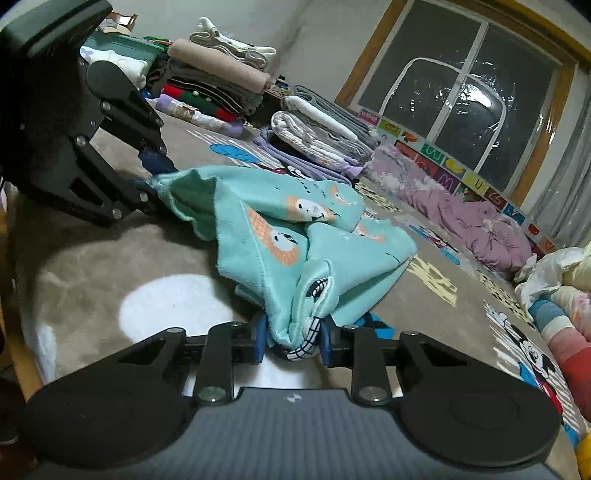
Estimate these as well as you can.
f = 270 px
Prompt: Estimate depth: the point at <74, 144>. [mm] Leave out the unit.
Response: 121

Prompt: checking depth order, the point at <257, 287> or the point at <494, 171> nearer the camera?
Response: point at <257, 287>

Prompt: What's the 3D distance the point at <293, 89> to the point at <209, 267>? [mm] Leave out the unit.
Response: 609

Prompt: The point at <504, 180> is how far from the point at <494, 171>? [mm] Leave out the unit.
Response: 98

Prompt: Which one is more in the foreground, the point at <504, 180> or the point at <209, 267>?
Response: point at <209, 267>

